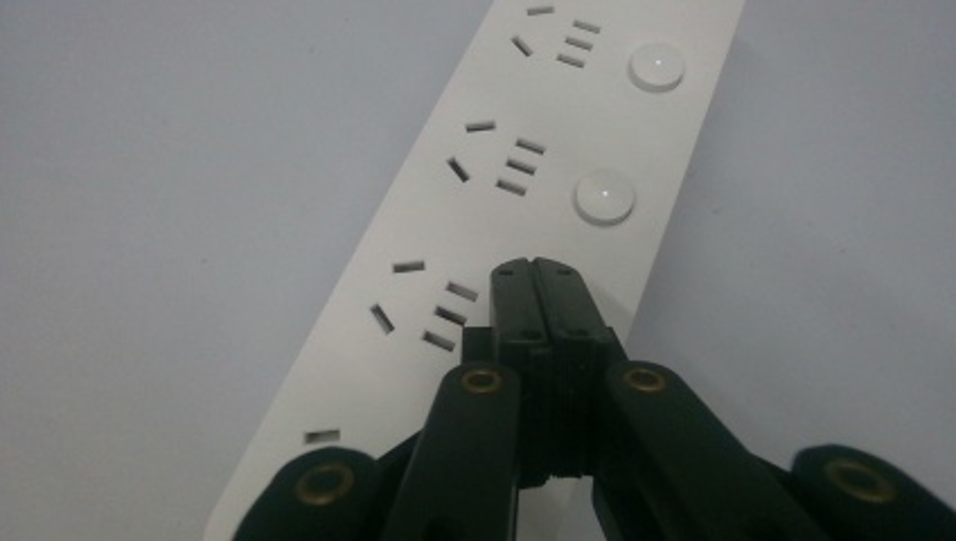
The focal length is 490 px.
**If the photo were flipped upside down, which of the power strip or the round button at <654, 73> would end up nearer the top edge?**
The power strip.

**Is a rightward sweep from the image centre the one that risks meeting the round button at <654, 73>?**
Yes.

